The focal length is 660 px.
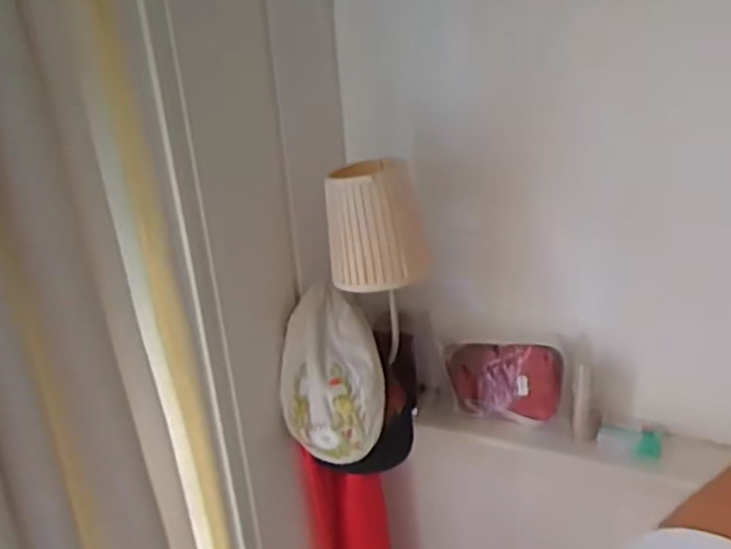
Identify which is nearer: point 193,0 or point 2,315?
point 2,315

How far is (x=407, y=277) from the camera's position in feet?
2.980

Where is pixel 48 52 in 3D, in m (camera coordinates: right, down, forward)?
(-0.192, -0.135, 0.402)

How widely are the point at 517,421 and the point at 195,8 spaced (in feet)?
2.633

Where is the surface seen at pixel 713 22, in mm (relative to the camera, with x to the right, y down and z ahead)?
(458, -332, 873)

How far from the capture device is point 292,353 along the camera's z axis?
3.302 feet

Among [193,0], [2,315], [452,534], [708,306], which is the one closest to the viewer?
[2,315]

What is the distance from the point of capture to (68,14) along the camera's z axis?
0.439 metres

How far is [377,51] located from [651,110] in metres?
0.485

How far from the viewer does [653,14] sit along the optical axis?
895mm

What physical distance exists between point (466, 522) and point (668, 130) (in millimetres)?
775

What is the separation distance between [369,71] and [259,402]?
23.99 inches

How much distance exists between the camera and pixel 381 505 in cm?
129.9

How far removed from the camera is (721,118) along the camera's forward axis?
3.006 feet

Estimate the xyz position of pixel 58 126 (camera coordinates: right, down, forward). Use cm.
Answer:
(-19.1, -9.2, 41.3)

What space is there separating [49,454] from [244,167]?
1.793 ft

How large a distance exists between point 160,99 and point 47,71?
345 mm

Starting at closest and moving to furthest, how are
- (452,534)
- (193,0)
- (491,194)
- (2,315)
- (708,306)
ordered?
1. (2,315)
2. (193,0)
3. (708,306)
4. (491,194)
5. (452,534)

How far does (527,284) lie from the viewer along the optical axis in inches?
43.99

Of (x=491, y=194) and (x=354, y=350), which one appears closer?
(x=354, y=350)

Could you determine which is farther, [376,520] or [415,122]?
[376,520]

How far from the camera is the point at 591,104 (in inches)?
39.27

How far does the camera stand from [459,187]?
3.549ft
